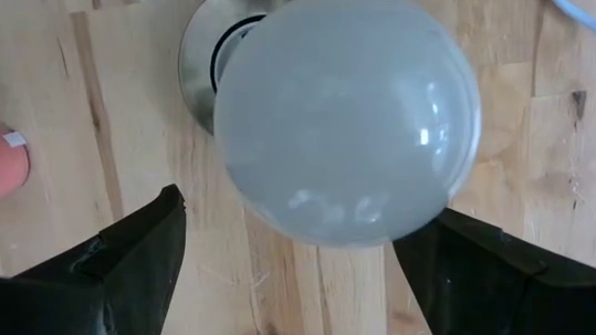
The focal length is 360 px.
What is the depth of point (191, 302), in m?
0.249
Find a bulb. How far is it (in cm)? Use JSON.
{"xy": [348, 106], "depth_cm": 7.2}
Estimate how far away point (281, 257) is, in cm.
23.7
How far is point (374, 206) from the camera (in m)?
0.075
